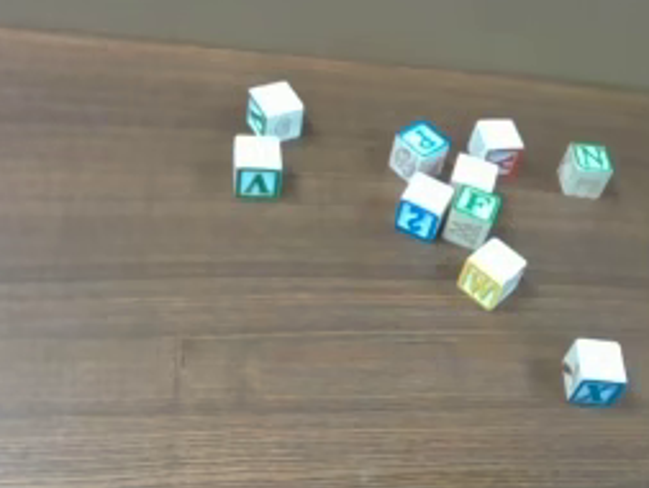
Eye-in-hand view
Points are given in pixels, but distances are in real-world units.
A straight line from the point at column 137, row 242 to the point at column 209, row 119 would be 0.130 m long.
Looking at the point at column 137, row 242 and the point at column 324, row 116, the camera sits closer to the point at column 137, row 242.
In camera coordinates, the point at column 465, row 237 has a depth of 0.581 m.
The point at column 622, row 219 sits 0.629 m from the camera.
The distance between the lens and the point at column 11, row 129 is 0.608 m.
